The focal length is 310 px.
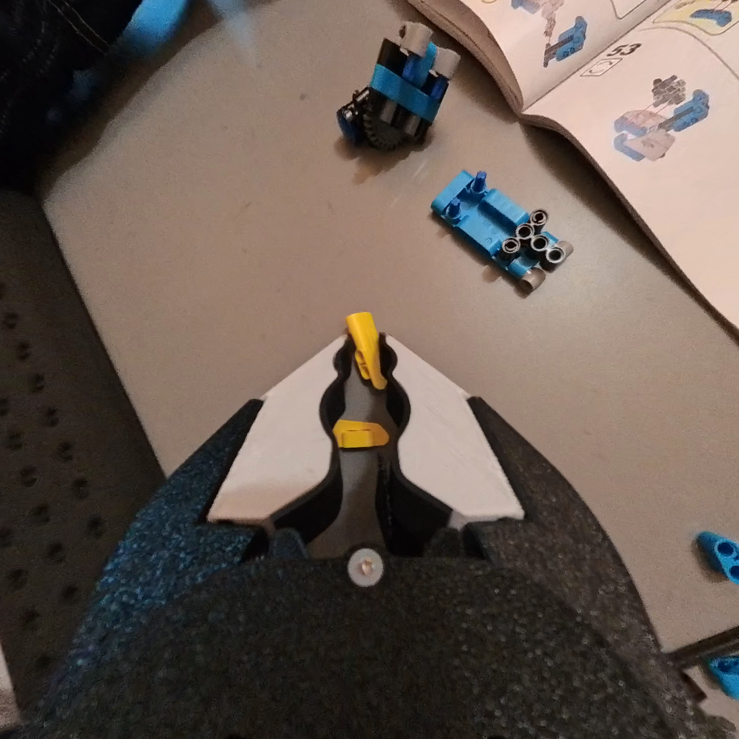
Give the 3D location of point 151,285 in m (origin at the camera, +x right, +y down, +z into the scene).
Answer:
(-0.133, -0.051, 0.190)

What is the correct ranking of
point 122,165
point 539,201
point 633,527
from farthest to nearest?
point 122,165 > point 539,201 > point 633,527

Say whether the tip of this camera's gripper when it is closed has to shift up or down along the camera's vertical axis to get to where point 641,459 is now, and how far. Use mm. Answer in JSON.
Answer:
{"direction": "down", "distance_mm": 52}

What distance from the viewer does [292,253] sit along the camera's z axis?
0.172m

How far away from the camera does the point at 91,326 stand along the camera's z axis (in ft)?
0.619

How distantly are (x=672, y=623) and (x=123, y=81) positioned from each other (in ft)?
1.376

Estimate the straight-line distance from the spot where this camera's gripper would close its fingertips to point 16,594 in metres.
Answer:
0.214

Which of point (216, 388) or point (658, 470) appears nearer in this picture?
point (658, 470)

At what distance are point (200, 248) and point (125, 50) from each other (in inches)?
6.56

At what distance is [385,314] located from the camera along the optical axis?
0.157m

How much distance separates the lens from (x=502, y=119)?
0.507 ft

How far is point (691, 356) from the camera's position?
127 mm

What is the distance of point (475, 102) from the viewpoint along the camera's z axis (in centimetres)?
15.8

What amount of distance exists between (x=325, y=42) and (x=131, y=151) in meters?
0.142

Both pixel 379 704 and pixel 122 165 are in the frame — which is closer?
pixel 379 704

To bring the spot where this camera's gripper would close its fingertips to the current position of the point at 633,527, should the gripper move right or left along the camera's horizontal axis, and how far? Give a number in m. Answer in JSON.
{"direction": "right", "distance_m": 0.107}

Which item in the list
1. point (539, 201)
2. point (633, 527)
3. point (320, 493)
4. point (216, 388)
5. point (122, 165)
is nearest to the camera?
point (320, 493)

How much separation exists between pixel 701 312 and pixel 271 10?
0.942 ft

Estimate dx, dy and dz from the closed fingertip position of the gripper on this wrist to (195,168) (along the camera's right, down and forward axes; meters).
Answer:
(-0.107, -0.109, 0.040)

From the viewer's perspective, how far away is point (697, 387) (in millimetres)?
126

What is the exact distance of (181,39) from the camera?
20.5 cm

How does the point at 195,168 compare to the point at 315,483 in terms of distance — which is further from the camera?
the point at 195,168

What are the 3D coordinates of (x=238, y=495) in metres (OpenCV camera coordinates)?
(-0.028, 0.027, 0.067)

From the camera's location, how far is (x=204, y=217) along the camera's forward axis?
187 mm

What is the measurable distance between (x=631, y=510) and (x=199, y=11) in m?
0.374

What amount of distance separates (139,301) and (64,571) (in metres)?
0.146

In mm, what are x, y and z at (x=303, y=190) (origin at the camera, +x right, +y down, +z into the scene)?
(-37, -101, 175)
